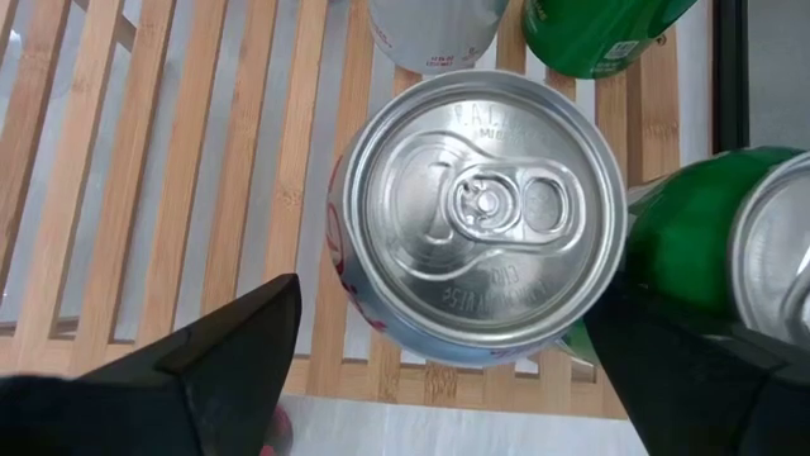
If this image were mirrored top-to-bottom, would the green can at (690, 241) then be to the right or left of the silver can at (479, 217)?
=> Right.
To narrow the gap between the silver can at (479, 217) and the green can at (690, 241) by nudging only the green can at (690, 241), which side of the green can at (690, 241) do you touch, right or left, in the camera's view?
=> Right.
